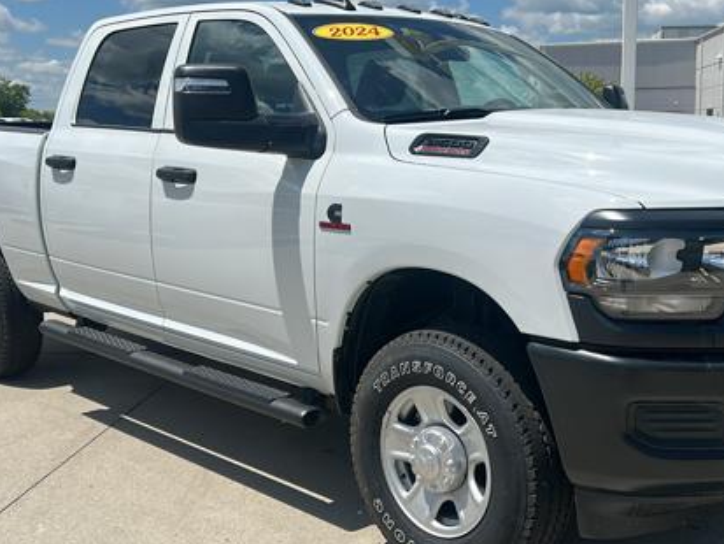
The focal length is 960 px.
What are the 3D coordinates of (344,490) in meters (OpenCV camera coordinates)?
(-0.08, 0.99, 4.36)

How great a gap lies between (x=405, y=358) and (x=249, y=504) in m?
1.30

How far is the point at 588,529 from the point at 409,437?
2.45ft

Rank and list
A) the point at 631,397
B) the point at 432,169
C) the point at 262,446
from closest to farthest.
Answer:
the point at 631,397
the point at 432,169
the point at 262,446

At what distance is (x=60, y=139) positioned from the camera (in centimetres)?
512

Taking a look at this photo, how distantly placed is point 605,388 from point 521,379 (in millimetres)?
389

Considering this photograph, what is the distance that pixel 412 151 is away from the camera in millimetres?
3366

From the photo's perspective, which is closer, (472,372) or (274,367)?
(472,372)

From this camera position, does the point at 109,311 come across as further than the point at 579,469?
Yes

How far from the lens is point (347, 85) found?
379 centimetres

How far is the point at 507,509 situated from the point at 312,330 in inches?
42.7

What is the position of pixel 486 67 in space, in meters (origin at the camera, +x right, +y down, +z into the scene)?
(0.56, -0.92, 4.32)

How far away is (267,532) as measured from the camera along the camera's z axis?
12.9ft

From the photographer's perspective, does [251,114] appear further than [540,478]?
Yes

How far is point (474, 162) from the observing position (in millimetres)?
3151

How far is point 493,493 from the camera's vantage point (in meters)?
3.11

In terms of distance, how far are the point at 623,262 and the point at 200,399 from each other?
365 centimetres

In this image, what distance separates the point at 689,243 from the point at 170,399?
390 cm

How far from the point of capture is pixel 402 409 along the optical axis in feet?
11.3

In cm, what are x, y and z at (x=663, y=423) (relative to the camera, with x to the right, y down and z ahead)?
(87, 44, 273)

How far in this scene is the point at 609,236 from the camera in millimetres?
2677

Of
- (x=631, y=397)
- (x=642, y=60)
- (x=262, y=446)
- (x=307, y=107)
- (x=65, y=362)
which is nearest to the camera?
(x=631, y=397)

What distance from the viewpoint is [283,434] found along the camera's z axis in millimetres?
5151
